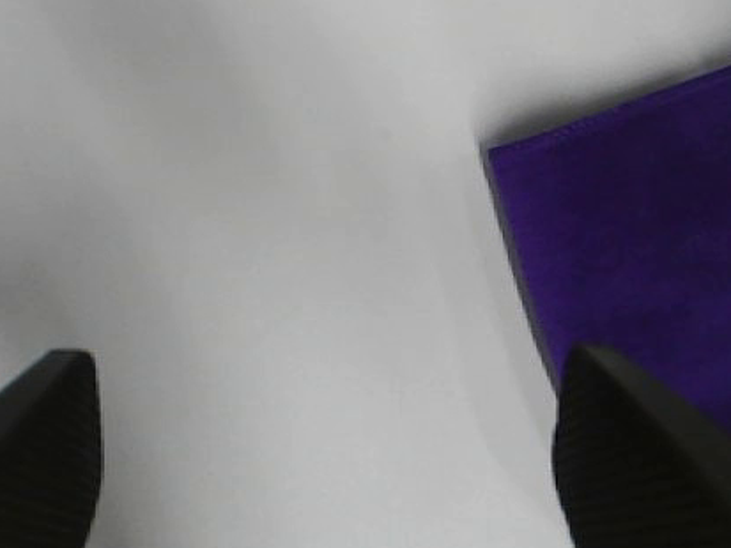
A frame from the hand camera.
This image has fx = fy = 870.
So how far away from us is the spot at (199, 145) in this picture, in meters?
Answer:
~0.286 meters
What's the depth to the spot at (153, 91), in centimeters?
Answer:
~28.1 centimeters
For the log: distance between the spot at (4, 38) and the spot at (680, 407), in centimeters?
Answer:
~24.0 centimeters
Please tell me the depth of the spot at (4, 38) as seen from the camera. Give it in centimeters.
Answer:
~26.8 centimeters
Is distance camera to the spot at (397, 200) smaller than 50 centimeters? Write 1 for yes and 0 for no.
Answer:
1
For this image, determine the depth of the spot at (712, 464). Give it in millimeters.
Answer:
~91 millimeters
